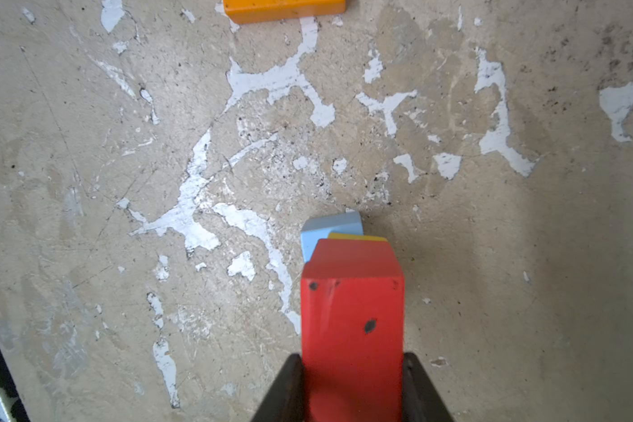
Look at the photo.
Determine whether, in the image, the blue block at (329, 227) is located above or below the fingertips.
above
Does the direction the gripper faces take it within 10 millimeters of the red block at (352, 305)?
nope
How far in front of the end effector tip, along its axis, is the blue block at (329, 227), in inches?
2.4
